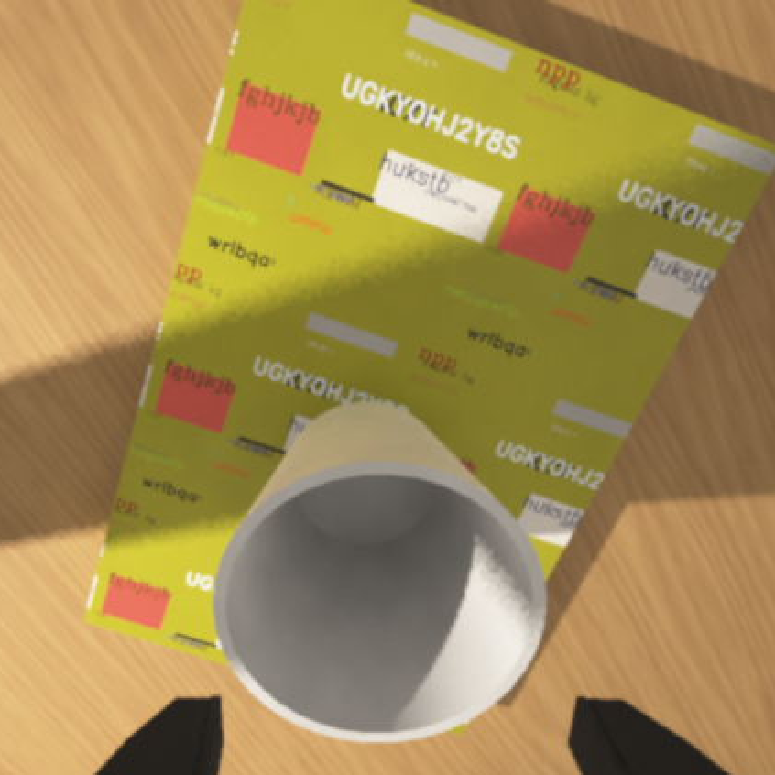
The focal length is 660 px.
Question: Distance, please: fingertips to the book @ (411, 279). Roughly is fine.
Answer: 5 inches

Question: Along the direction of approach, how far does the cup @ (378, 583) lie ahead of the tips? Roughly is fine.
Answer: 4 inches

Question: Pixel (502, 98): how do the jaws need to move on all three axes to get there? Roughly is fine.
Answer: right: 2 inches / up: 4 inches / forward: 5 inches

